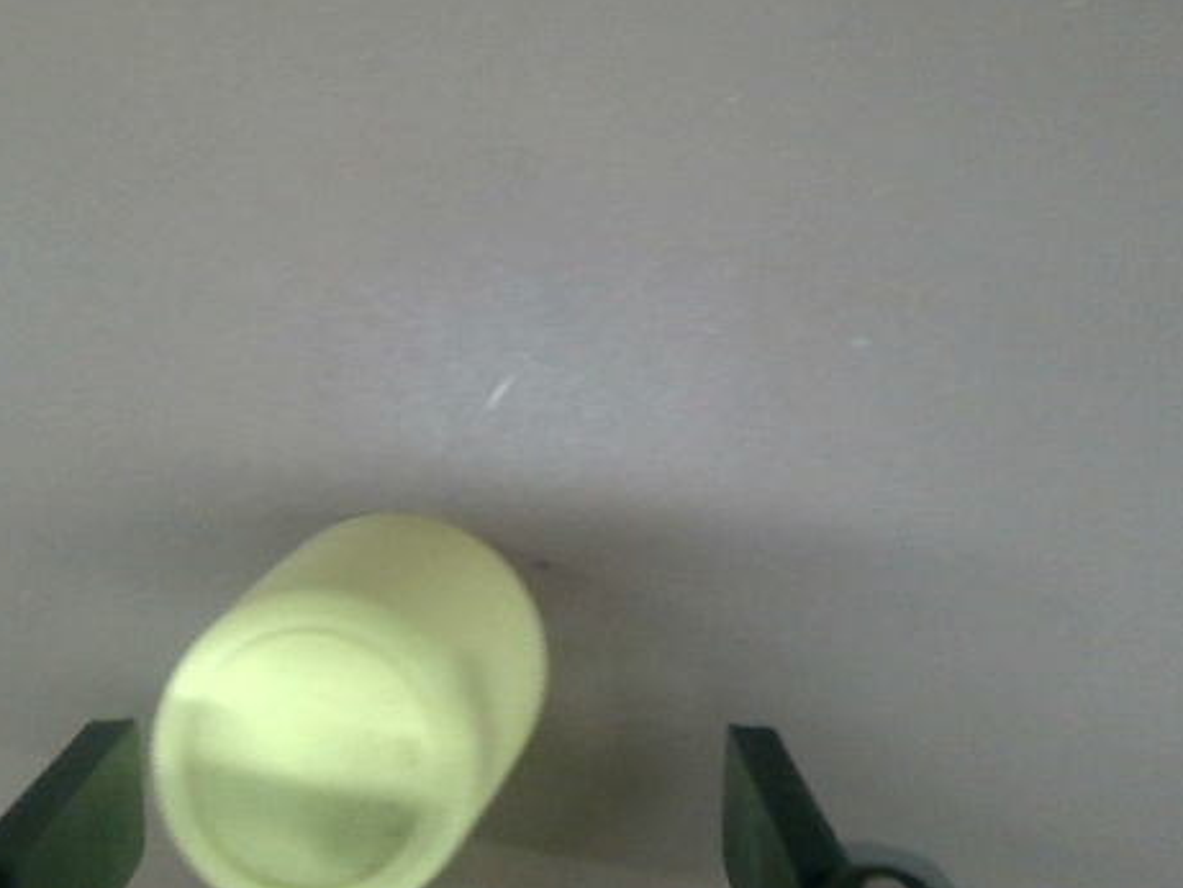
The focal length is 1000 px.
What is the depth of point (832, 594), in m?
0.246
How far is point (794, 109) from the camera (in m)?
0.256
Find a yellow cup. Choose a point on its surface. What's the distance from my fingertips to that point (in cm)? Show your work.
Where the fingertips would meet: at (444, 750), depth: about 16.4 cm
Yellow cup: at (340, 730), depth: about 16.3 cm
Forward = object depth - fingertip depth = 16.3 - 16.4 = -0.1 cm
Right of the fingertips: about -1.7 cm
Down from the fingertips: about -0.4 cm
Straight-line distance = sqrt(forward^2 + right^2 + down^2) = sqrt((-0.1)^2 + (-1.7)^2 + (-0.4)^2) = 1.7 cm
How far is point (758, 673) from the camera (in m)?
0.245
